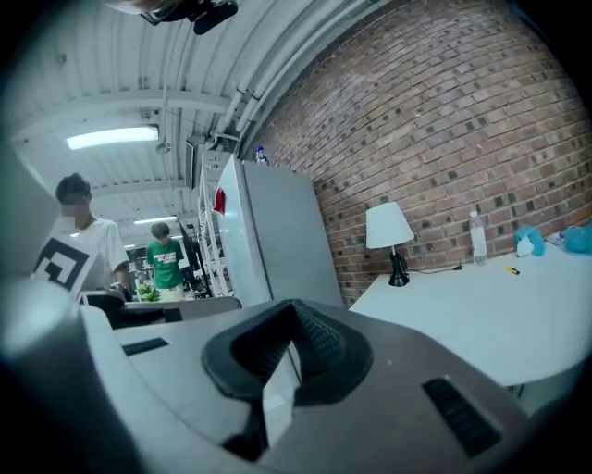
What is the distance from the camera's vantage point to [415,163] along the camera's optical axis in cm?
50.4

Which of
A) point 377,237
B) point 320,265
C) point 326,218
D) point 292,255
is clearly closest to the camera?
point 377,237

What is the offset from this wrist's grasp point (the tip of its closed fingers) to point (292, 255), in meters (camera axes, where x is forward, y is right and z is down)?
(0.591, 0.005, 0.064)

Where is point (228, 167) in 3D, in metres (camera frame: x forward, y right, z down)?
(0.650, -0.337, -0.336)

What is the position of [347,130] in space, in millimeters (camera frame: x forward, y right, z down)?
(736, 341, -641)

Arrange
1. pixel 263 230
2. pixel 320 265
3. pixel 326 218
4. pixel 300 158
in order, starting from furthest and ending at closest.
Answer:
pixel 300 158
pixel 326 218
pixel 320 265
pixel 263 230

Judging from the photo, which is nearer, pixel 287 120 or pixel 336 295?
pixel 336 295

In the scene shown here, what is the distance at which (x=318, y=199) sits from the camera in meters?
1.00

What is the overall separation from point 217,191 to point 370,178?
34.59 inches

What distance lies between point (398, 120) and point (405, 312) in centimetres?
86.8

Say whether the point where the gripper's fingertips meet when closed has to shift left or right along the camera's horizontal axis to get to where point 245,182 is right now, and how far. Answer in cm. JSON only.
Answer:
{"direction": "left", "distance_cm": 21.9}

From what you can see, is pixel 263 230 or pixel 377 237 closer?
pixel 377 237

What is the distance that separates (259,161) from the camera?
79.8 cm

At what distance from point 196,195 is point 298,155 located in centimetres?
326.7

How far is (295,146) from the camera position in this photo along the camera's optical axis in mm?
1098

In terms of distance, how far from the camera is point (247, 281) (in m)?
0.64

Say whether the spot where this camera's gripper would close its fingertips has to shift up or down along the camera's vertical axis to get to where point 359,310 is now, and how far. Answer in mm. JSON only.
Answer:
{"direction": "down", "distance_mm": 239}

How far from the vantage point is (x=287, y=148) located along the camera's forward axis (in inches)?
46.42

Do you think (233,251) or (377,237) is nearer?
(377,237)

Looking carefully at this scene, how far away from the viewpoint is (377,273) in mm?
726

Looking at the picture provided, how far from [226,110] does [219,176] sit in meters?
0.87

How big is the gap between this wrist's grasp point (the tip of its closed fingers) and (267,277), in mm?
514

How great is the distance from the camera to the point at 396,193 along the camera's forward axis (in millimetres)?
605

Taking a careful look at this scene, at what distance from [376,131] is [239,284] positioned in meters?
1.17

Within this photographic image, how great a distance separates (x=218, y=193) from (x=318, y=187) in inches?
26.31

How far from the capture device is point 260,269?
1.877 ft

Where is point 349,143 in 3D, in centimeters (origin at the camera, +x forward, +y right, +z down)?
(74.9, 34.6, -54.3)
